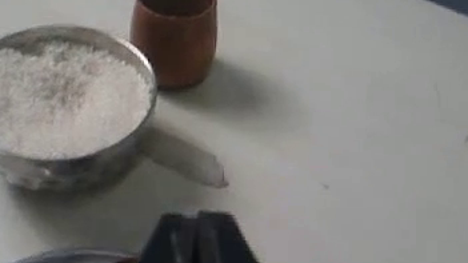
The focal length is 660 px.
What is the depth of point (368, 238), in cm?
46.9
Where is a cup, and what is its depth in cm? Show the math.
Position in the image: (171, 48)
Endpoints: (131, 32), (216, 32)
Apparent span = 216 - 131 = 85 px
Physical span ~ 7.0 cm
Distance = focal length * physical span / apparent span = 660 * 7.0 / 85 = 54.4 cm
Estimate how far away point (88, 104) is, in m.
0.483
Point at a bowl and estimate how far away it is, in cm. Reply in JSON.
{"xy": [103, 166], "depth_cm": 43.8}
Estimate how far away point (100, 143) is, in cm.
43.3
